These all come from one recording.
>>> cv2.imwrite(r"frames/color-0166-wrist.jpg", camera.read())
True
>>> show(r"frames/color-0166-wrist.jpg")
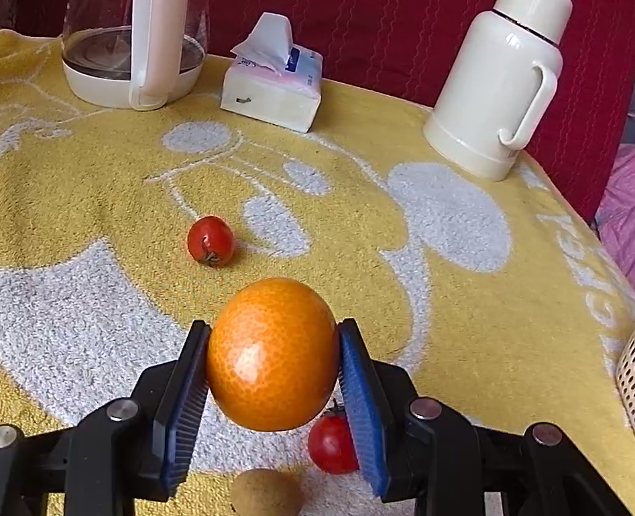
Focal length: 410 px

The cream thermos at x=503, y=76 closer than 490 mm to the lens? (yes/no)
yes
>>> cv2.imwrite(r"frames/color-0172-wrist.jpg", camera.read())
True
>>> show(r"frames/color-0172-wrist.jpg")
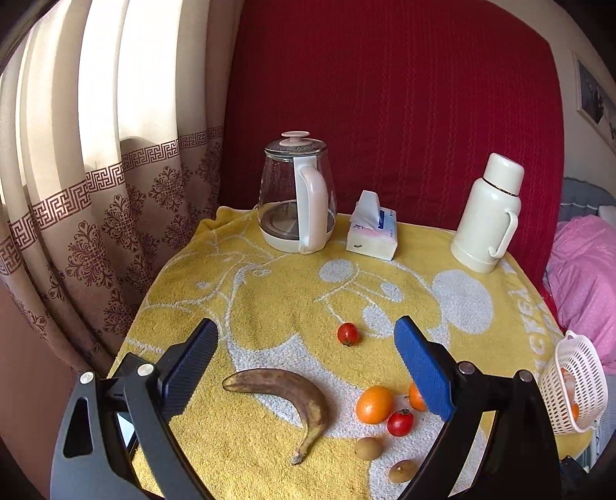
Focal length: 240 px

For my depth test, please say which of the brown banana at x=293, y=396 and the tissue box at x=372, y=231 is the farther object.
the tissue box
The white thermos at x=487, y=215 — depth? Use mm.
about 359 mm
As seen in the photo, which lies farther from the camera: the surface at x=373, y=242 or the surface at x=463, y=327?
the surface at x=373, y=242
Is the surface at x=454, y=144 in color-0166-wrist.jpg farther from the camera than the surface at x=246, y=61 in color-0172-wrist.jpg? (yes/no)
no
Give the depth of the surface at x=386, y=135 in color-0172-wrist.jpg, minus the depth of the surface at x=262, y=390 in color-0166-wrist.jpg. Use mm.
716 mm
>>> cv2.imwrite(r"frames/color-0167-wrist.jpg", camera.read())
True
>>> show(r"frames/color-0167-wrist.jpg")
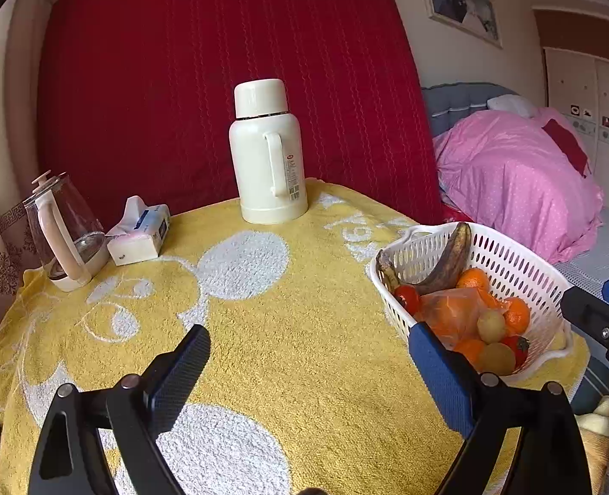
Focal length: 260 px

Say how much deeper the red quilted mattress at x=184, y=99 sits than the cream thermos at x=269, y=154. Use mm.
about 412 mm
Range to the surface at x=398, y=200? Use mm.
about 1110 mm
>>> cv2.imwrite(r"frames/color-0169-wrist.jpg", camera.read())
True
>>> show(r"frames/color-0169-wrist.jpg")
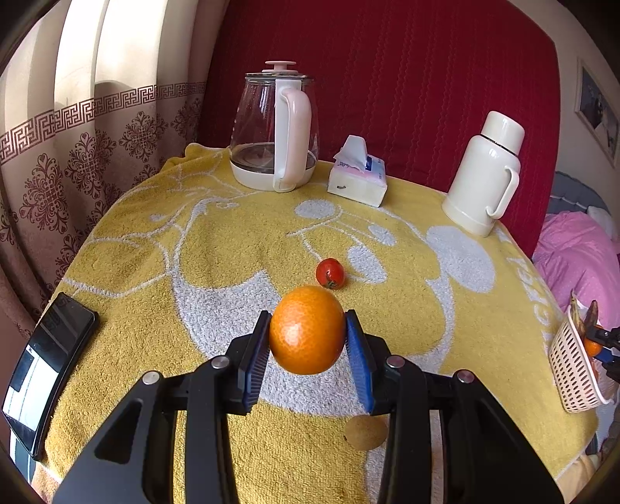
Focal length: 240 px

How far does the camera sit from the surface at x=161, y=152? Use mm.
about 610 mm
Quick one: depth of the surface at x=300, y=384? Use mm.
about 156 mm
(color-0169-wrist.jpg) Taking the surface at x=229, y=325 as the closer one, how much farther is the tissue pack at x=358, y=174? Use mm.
about 173 mm
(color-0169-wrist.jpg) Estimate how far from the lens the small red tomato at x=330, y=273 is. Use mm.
about 221 mm
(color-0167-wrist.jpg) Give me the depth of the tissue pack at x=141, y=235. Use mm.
about 366 mm
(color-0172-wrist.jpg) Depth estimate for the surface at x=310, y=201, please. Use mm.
about 324 mm
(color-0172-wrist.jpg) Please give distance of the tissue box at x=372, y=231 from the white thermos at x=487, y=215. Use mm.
about 243 mm
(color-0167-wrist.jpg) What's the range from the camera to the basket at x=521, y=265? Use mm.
about 200 mm
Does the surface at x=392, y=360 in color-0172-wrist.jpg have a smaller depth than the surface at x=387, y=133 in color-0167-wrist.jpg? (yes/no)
yes
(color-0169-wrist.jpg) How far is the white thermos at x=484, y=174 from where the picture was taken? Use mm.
about 326 mm
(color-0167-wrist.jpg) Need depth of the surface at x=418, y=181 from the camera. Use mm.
about 1121 mm
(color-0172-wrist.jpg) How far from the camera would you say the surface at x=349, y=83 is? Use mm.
about 756 mm
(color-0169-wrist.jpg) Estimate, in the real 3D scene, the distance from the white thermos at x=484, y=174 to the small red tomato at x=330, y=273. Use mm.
about 358 mm
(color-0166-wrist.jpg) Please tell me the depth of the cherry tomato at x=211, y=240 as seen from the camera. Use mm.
about 228 mm
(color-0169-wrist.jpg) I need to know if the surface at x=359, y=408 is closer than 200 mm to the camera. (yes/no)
yes
